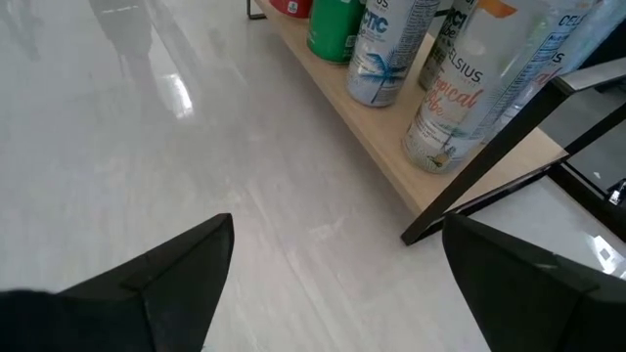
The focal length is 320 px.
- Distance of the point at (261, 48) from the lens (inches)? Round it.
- 17 in
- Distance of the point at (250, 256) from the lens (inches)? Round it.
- 10 in
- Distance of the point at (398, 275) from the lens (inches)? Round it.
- 11 in
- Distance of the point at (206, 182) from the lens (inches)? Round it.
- 12 in
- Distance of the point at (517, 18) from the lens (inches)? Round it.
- 7 in
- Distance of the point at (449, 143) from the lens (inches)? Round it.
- 10 in
